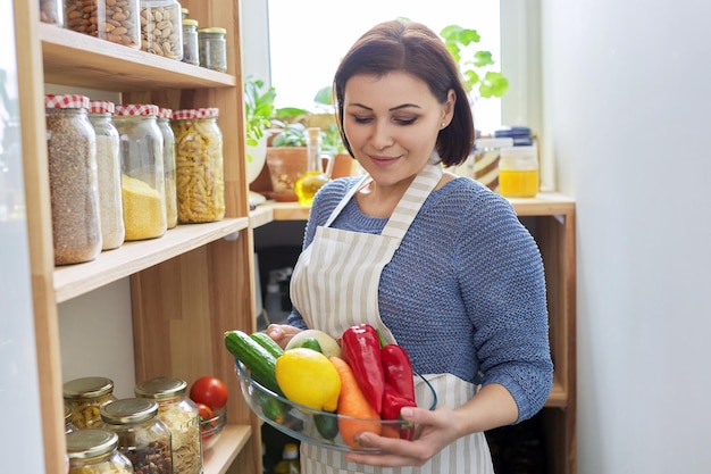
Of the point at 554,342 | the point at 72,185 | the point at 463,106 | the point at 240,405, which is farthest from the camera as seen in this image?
the point at 554,342

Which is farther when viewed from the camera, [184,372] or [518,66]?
[518,66]

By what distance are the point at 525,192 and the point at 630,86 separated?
0.69 meters

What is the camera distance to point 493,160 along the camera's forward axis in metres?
2.10

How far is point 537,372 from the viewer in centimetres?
118

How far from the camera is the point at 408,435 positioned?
103 cm

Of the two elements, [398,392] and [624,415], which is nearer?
[398,392]

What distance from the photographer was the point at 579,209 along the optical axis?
1.77 m

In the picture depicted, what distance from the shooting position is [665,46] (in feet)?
3.60

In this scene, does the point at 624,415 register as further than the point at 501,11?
No

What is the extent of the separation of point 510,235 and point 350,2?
142cm

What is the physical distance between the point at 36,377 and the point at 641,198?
36.0 inches

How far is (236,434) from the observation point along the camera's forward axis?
1.49m

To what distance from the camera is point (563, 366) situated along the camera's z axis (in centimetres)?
191

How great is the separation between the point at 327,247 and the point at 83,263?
0.52m

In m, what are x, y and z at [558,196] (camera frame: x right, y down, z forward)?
(0.50, -0.10, 2.00)

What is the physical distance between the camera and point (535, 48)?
2314 millimetres

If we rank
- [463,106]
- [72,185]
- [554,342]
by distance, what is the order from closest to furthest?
[72,185] → [463,106] → [554,342]

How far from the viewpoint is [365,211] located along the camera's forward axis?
4.53ft

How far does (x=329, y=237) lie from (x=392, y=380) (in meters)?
0.36

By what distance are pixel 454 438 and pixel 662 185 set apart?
0.46 m

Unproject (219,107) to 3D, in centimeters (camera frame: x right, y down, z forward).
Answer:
(-25, -24, 148)

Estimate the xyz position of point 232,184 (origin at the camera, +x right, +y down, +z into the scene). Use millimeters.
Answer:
(-228, -97, 1488)
